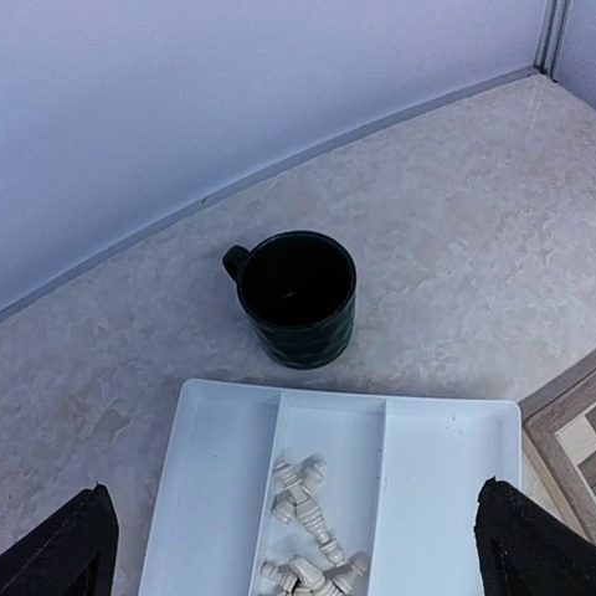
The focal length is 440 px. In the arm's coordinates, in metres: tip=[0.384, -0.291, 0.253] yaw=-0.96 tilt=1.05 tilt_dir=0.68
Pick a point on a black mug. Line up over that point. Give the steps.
Black mug: at (296, 279)
Spot straight below the gripper: (332, 544)
Offset right in the image ≈ -0.018 m
Offset up in the image ≈ 0.214 m
Image right, in the arm's axes = (cos(yaw), sin(yaw)) = (cos(-0.96), sin(-0.96)) = (0.574, -0.819)
Image up, in the arm's axes = (-sin(yaw), cos(yaw)) = (0.819, 0.574)
Move = offset right × image right + offset up × image up = -0.018 × (0.574, -0.819) + 0.214 × (0.819, 0.574) = (0.165, 0.138) m
Target = tip + move = (0.384, -0.291) + (0.165, 0.138) = (0.549, -0.153) m
Length of the move = √(0.165² + 0.138²) = 0.215 m
Lined up to begin with (within 0.02 m)? 0.215 ≥ 0.02, so no
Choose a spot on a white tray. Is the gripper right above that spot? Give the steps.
White tray: at (409, 460)
Spot straight below the gripper: (332, 544)
Offset right in the image ≈ 0.062 m
Offset up in the image ≈ 0.063 m
Image right, in the arm's axes = (cos(yaw), sin(yaw)) = (cos(-0.96), sin(-0.96)) = (0.574, -0.819)
Image up, in the arm's axes = (-sin(yaw), cos(yaw)) = (0.819, 0.574)
Move = offset right × image right + offset up × image up = 0.062 × (0.574, -0.819) + 0.063 × (0.819, 0.574) = (0.087, -0.015) m
Target = tip + move = (0.384, -0.291) + (0.087, -0.015) = (0.471, -0.306) m
Length of the move = √(0.087² + (-0.015)²) = 0.088 m
Lined up (within 0.02 m)? 0.088 ≥ 0.02, so no
